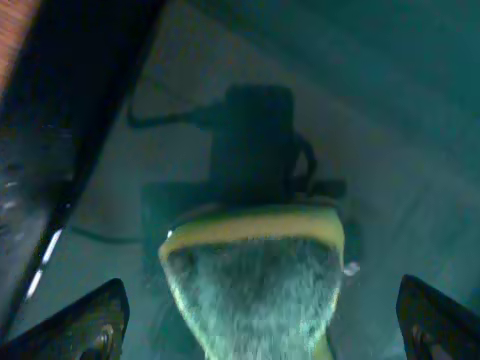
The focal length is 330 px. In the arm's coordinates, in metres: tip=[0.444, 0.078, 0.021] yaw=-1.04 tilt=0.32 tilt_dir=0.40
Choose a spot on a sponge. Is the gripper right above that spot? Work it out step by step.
Sponge: at (255, 280)
Going straight down, the gripper lands at: (260, 289)
Offset right in the picture ≈ -0.002 m
Offset up in the picture ≈ 0.003 m
Picture right, in the arm's axes = (cos(yaw), sin(yaw)) = (cos(-1.04), sin(-1.04)) = (0.506, -0.862)
Picture up, in the arm's axes = (-sin(yaw), cos(yaw)) = (0.862, 0.506)
Move = offset right × picture right + offset up × picture up = -0.002 × (0.506, -0.862) + 0.003 × (0.862, 0.506) = (0.002, 0.003) m
Goal = tip + move = (0.444, 0.078) + (0.002, 0.003) = (0.446, 0.081) m
Distance to move = √(0.002² + 0.003²) = 0.004 m
Lined up (within 0.02 m)? 0.004 < 0.02, so yes
